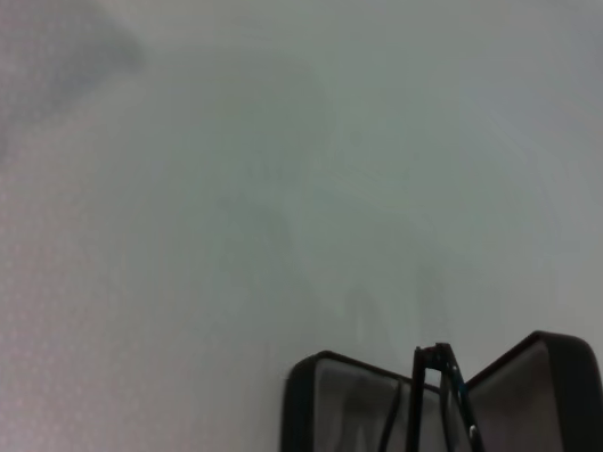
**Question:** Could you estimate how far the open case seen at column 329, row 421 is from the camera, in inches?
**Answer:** Approximately 8.0 in.

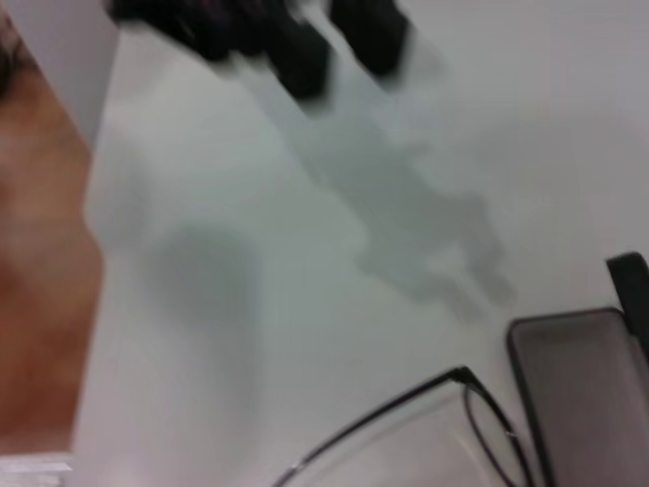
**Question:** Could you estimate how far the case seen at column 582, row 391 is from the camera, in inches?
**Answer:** Approximately 12.5 in.

